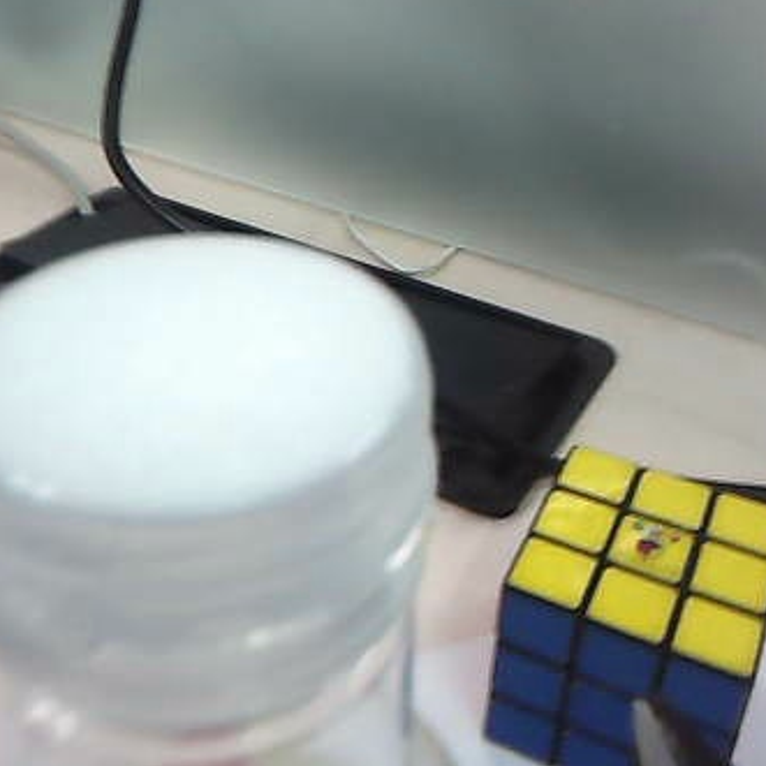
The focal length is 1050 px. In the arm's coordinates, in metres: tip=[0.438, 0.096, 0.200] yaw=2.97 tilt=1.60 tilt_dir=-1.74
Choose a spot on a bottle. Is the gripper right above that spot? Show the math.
Bottle: at (183, 420)
Where the gripper would land: (225, 709)
Gap right in the picture ≈ 0.000 m
Gap up in the picture ≈ -0.004 m
Picture right, in the arm's axes = (cos(yaw), sin(yaw)) = (cos(2.97), sin(2.97)) = (-0.985, 0.171)
Picture up, in the arm's axes = (-sin(yaw), cos(yaw)) = (-0.171, -0.985)
Move = gap right * picture right + gap up * picture up = 0.000 * (-0.985, 0.171) + (-0.004) * (-0.171, -0.985) = (0.001, 0.004) m
New position = tip + move = (0.438, 0.096) + (0.001, 0.004) = (0.439, 0.100) m
Distance to move = sqrt(0.001^2 + 0.004^2) = 0.004 m
Lined up (within 0.02 m)? 0.004 < 0.02, so yes
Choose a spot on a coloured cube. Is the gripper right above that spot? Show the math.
Coloured cube: at (642, 579)
Where the gripper would land: (225, 709)
Gap right in the picture ≈ 0.081 m
Gap up in the picture ≈ 0.118 m
Picture right, in the arm's axes = (cos(yaw), sin(yaw)) = (cos(2.97), sin(2.97)) = (-0.985, 0.171)
Picture up, in the arm's axes = (-sin(yaw), cos(yaw)) = (-0.171, -0.985)
Move = gap right * picture right + gap up * picture up = 0.081 * (-0.985, 0.171) + 0.118 * (-0.171, -0.985) = (-0.100, -0.102) m
New position = tip + move = (0.438, 0.096) + (-0.100, -0.102) = (0.338, -0.006) m
Distance to move = sqrt((-0.100)^2 + (-0.102)^2) = 0.143 m
Lined up (within 0.02 m)? 0.143 >= 0.02, so no
